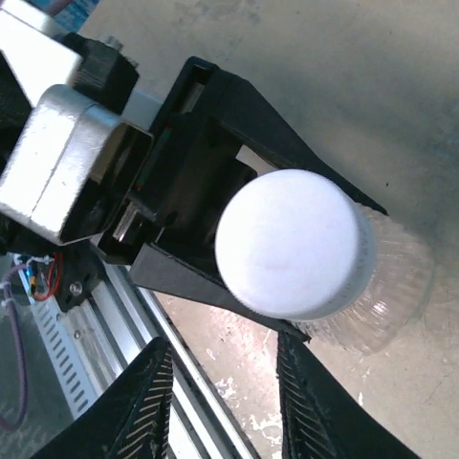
1. Suppose the image is cut in two down the middle and only the left piece is saved. Is the white-labelled bottle at (315, 260) in the saved piece?
no
2. Would panning the wrist camera slightly right bring the white-labelled bottle at (315, 260) nearer the image centre?
yes
